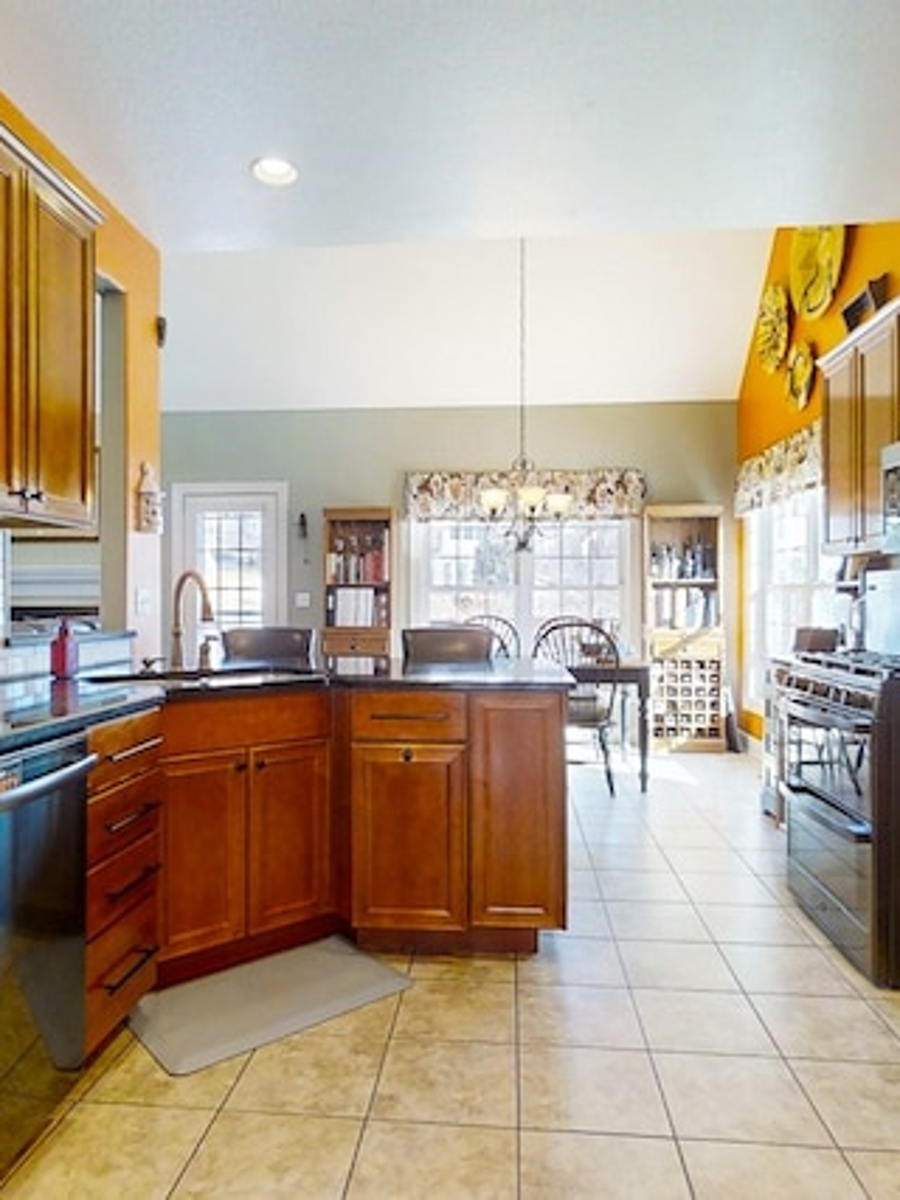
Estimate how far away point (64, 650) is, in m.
2.482
